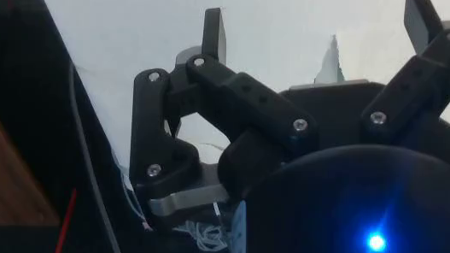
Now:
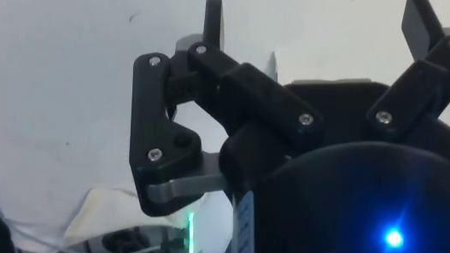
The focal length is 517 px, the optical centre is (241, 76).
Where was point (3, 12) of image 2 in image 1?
[122, 10]
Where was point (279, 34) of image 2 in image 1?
[339, 21]
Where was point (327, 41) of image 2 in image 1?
[380, 25]
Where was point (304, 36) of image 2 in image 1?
[360, 21]
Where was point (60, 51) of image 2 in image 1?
[163, 38]
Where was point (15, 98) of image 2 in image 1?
[129, 74]
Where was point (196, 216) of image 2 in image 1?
hidden
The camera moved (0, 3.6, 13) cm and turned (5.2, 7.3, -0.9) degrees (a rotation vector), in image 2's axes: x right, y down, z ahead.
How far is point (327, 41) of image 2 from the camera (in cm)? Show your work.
In image 1: (380, 25)
Lens distortion: small
Corrected for the turn = (380, 25) rotated by (-5.2, -7.3, 0.9) degrees = (311, 74)
Shift in y = 74 − 41 = 33 px
Pixels from centre = 74 − 76 = -2 px
Depth = (focal length × move down − pixels from centre × move ahead) / shift = (517 × 3.6 − (-2) × 13) / 33 = (1861.2 − (-26)) / 33 = 1887.2 / 33 = 57.2 cm
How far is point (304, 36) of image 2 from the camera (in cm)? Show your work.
In image 1: (360, 21)
Lens distortion: small
Corrected for the turn = (360, 21) rotated by (-5.2, -7.3, 0.9) degrees = (292, 70)
Shift in y = 70 − 36 = 34 px
Pixels from centre = 70 − 76 = -6 px
Depth = (focal length × move down − pixels from centre × move ahead) / shift = (517 × 3.6 − (-6) × 13) / 34 = (1861.2 − (-78)) / 34 = 1939.2 / 34 = 57.0 cm
